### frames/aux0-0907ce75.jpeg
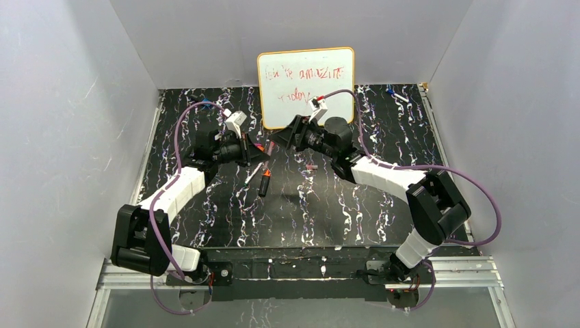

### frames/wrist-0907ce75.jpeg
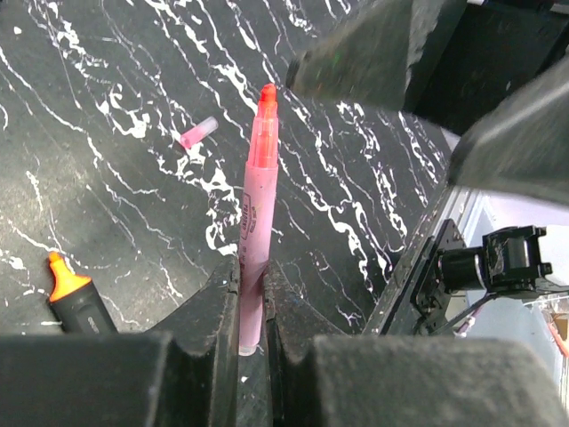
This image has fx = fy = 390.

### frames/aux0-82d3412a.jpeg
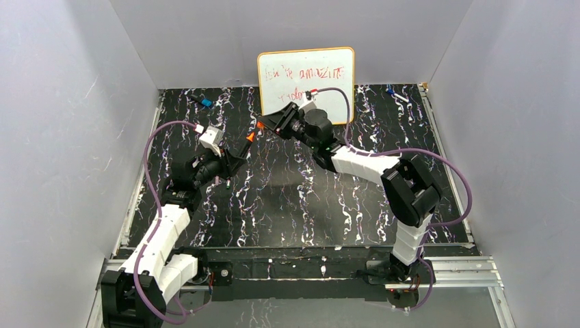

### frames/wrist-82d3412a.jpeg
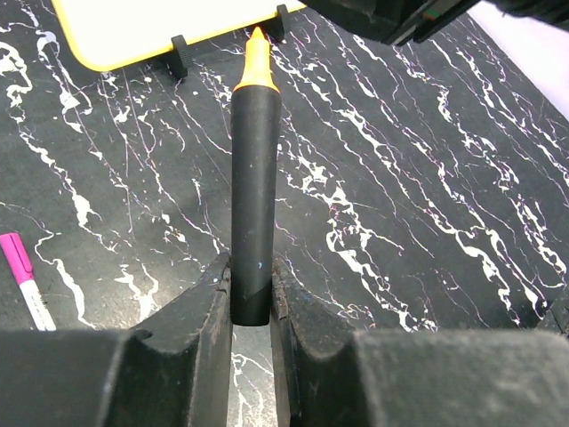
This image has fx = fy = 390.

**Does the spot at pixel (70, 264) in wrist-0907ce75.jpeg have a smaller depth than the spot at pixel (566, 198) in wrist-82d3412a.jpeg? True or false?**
true

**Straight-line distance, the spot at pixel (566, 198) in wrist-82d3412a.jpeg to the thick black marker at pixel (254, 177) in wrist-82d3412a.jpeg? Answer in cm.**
60.9 centimetres

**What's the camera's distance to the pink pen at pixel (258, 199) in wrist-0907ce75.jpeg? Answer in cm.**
12.8 centimetres

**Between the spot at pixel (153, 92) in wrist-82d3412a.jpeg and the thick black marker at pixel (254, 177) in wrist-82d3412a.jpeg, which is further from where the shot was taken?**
the spot at pixel (153, 92) in wrist-82d3412a.jpeg

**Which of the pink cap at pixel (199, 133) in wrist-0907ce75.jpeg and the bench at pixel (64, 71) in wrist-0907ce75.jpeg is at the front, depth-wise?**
the bench

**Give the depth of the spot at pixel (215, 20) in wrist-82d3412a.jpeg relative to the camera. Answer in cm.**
40.2 centimetres

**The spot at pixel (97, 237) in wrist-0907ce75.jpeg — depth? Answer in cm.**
26.3 centimetres

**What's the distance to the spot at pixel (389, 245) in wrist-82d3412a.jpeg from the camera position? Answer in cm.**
41.1 centimetres

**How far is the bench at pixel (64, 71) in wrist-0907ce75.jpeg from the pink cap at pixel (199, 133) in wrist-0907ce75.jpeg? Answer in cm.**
11.4 centimetres

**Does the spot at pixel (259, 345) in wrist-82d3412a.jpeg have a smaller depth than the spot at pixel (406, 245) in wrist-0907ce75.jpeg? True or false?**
true

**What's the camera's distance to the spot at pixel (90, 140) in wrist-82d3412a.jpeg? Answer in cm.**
33.0 centimetres

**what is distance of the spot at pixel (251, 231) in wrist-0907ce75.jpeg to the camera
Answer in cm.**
13.2 centimetres

